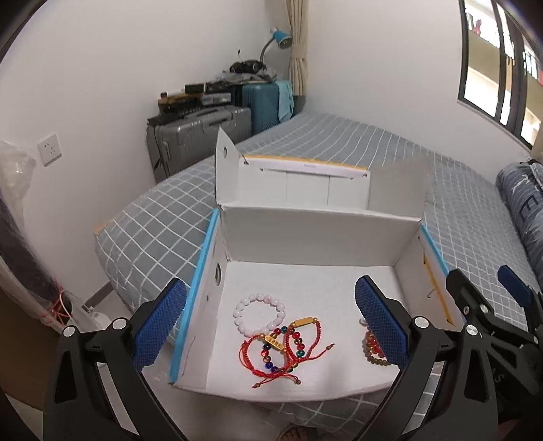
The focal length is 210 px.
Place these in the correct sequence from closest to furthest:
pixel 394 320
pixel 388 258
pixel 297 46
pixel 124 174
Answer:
pixel 394 320 → pixel 388 258 → pixel 124 174 → pixel 297 46

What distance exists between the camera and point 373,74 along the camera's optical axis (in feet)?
2.980

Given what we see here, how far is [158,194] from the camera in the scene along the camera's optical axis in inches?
19.15

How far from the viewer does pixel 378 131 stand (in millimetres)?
1033

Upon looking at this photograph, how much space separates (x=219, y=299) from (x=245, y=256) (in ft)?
0.287

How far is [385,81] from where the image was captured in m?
0.890

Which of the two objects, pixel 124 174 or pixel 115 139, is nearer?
pixel 115 139

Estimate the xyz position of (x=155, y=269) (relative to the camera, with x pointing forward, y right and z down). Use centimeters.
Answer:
(33.0, -20.8, 8.8)

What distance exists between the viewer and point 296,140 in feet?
2.943

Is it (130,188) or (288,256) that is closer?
(288,256)

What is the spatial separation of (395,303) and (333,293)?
26.1 cm

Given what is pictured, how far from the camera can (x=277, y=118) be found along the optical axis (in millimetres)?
1092

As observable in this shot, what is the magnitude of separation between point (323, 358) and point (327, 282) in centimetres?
13.5

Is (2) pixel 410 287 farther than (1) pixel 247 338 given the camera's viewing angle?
Yes

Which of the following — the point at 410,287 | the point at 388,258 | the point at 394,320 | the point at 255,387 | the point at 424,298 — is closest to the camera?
the point at 394,320

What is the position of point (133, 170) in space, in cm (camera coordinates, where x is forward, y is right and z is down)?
(75.5, -60.0, -22.2)

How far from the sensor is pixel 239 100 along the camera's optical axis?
929 mm

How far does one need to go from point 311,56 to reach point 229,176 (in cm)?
119.7

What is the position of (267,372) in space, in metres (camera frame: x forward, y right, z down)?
(0.221, -0.004, 0.198)

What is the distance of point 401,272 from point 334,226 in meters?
0.182

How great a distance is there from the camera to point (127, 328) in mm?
59

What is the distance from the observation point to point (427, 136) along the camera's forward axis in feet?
3.039

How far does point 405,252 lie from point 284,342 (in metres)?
0.267
